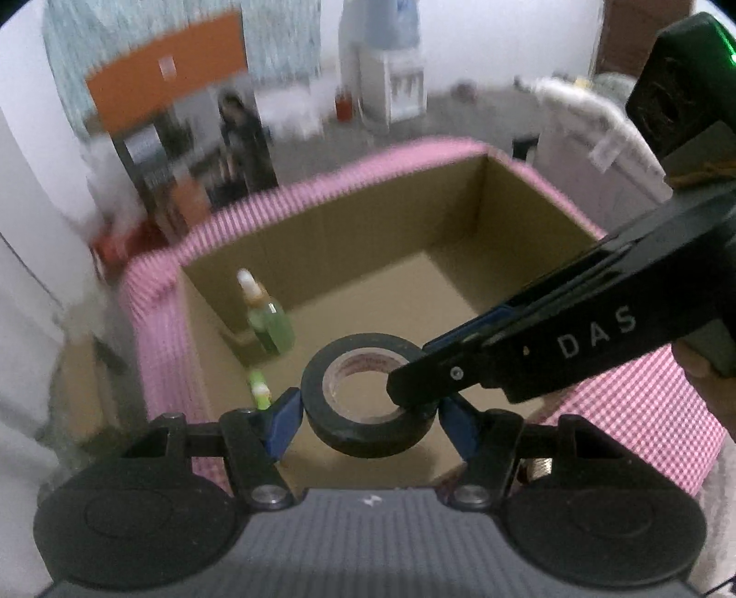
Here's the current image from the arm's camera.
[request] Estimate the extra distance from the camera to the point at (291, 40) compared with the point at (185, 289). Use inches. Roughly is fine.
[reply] 38 inches
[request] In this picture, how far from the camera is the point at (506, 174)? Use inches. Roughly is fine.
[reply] 12 inches
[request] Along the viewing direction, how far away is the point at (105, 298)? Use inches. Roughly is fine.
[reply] 40 inches
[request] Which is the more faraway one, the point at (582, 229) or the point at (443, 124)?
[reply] The point at (443, 124)
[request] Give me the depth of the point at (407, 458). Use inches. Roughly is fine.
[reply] 10 inches
